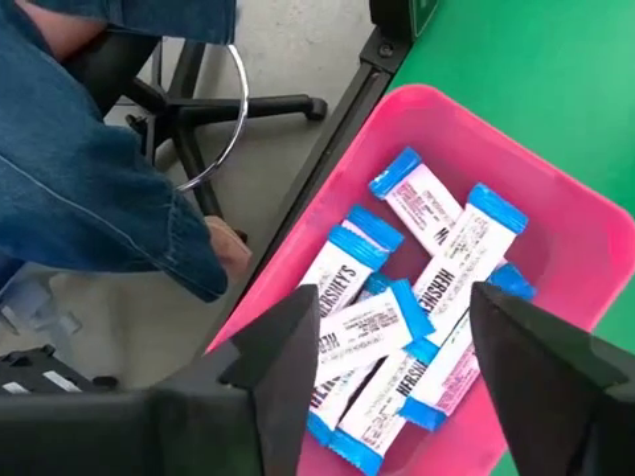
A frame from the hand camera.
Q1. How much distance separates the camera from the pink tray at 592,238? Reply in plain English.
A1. Roughly 18.7 centimetres.

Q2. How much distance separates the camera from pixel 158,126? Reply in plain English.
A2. Roughly 104.9 centimetres.

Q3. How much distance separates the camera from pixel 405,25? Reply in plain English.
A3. Roughly 22.6 centimetres.

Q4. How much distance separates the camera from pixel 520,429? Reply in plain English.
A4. Roughly 7.9 centimetres.

